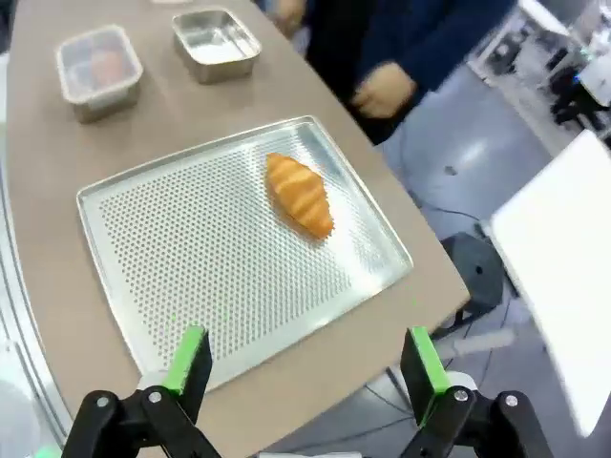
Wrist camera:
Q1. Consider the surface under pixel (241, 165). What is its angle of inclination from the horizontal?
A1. about 1 deg

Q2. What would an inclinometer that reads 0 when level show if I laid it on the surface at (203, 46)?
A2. about 1 deg

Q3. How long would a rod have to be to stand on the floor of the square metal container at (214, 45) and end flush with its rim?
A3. about 5 centimeters

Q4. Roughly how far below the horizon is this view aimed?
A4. about 60 deg

